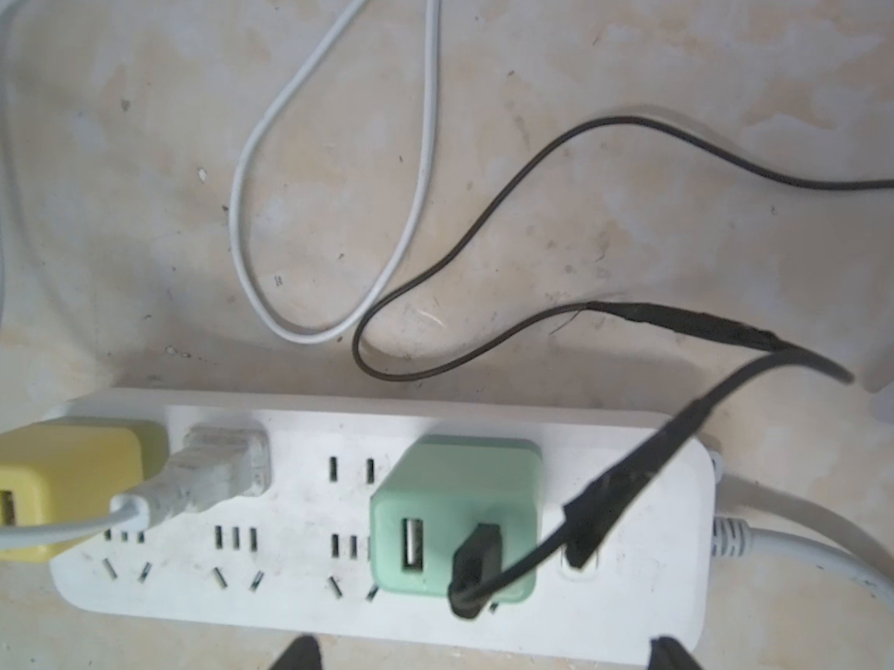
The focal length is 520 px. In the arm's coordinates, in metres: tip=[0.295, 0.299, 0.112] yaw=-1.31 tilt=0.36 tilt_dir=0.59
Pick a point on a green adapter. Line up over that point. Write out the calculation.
Green adapter: pixel (461, 483)
Where the gripper would land: (501, 572)
Offset right in the picture ≈ -0.011 m
Offset up in the picture ≈ 0.013 m
Picture right, in the arm's axes = (cos(yaw), sin(yaw)) = (cos(-1.31), sin(-1.31)) = (0.258, -0.966)
Picture up, in the arm's axes = (-sin(yaw), cos(yaw)) = (0.966, 0.258)
Move = offset right × picture right + offset up × picture up = -0.011 × (0.258, -0.966) + 0.013 × (0.966, 0.258) = (0.010, 0.014) m
Target = tip + move = (0.295, 0.299) + (0.010, 0.014) = (0.305, 0.313) m
Length of the move = √(0.010² + 0.014²) = 0.017 m
Lined up already (within 0.02 m)? 0.017 < 0.02, so yes
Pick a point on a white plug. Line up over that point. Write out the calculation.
White plug: pixel (214, 470)
Where the gripper would land: (501, 572)
Offset right in the picture ≈ -0.088 m
Offset up in the picture ≈ 0.006 m
Picture right, in the arm's axes = (cos(yaw), sin(yaw)) = (cos(-1.31), sin(-1.31)) = (0.258, -0.966)
Picture up, in the arm's axes = (-sin(yaw), cos(yaw)) = (0.966, 0.258)
Move = offset right × picture right + offset up × picture up = -0.088 × (0.258, -0.966) + 0.006 × (0.966, 0.258) = (-0.017, 0.087) m
Target = tip + move = (0.295, 0.299) + (-0.017, 0.087) = (0.278, 0.386) m
Length of the move = √((-0.017)² + 0.087²) = 0.089 m
Lined up already (within 0.02 m)? 0.089 ≥ 0.02, so no
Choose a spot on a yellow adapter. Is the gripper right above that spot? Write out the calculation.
Yellow adapter: pixel (45, 473)
Where the gripper would land: (501, 572)
Offset right in the picture ≈ -0.119 m
Offset up in the picture ≈ 0.012 m
Picture right, in the arm's axes = (cos(yaw), sin(yaw)) = (cos(-1.31), sin(-1.31)) = (0.258, -0.966)
Picture up, in the arm's axes = (-sin(yaw), cos(yaw)) = (0.966, 0.258)
Move = offset right × picture right + offset up × picture up = -0.119 × (0.258, -0.966) + 0.012 × (0.966, 0.258) = (-0.019, 0.118) m
Target = tip + move = (0.295, 0.299) + (-0.019, 0.118) = (0.276, 0.417) m
Length of the move = √((-0.019)² + 0.118²) = 0.120 m
Lined up (within 0.02 m)? 0.120 ≥ 0.02, so no
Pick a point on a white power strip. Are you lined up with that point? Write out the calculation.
White power strip: pixel (261, 560)
Where the gripper would land: (501, 572)
Offset right in the picture ≈ -0.085 m
Offset up in the picture ≈ -0.029 m, ignoring height (the point only appears above the landing spot because of the viewpoint)
Picture right, in the arm's axes = (cos(yaw), sin(yaw)) = (cos(-1.31), sin(-1.31)) = (0.258, -0.966)
Picture up, in the arm's axes = (-sin(yaw), cos(yaw)) = (0.966, 0.258)
Move = offset right × picture right + offset up × picture up = -0.085 × (0.258, -0.966) + (-0.029) × (0.966, 0.258) = (-0.050, 0.075) m
Target = tip + move = (0.295, 0.299) + (-0.050, 0.075) = (0.245, 0.374) m
Length of the move = √((-0.050)² + 0.075²) = 0.090 m
Lined up (within 0.02 m)? 0.090 ≥ 0.02, so no
